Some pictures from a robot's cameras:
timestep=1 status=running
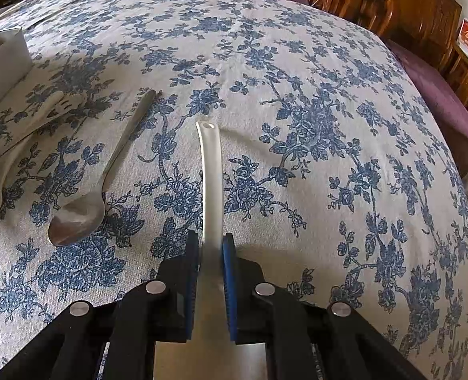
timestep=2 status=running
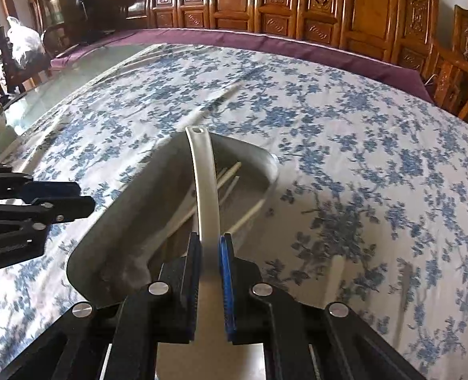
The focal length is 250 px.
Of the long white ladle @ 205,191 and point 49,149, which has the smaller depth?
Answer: the long white ladle @ 205,191
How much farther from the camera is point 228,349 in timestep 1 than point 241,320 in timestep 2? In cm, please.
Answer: 3.3 centimetres
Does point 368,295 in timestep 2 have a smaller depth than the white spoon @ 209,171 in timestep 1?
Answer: nope
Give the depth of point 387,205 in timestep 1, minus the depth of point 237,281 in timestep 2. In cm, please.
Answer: 8.2 centimetres
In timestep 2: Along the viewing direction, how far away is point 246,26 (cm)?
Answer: approx. 108.1 centimetres
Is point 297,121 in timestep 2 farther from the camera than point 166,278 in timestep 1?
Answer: yep
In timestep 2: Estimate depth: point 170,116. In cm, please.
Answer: approx. 38.5 centimetres
